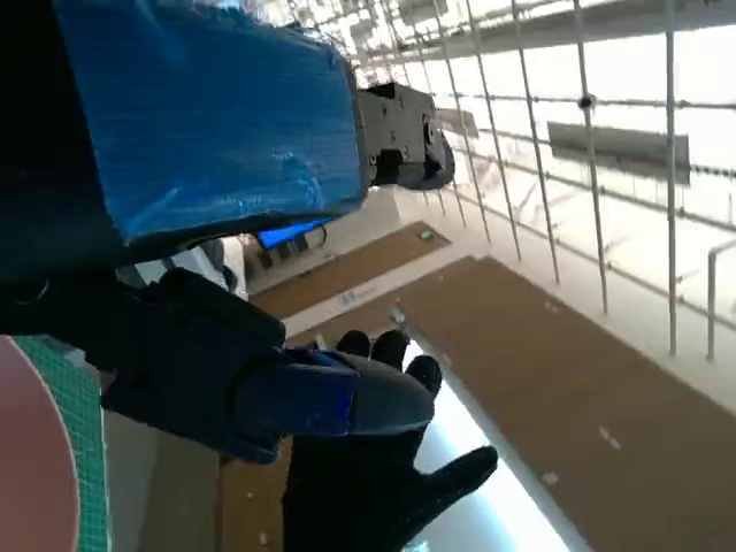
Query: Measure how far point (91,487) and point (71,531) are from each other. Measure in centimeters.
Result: 21.2 centimeters
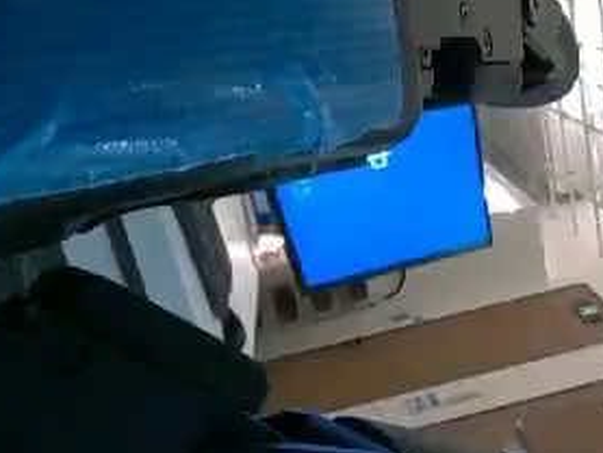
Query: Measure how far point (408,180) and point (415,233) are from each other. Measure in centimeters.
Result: 9.8 centimeters
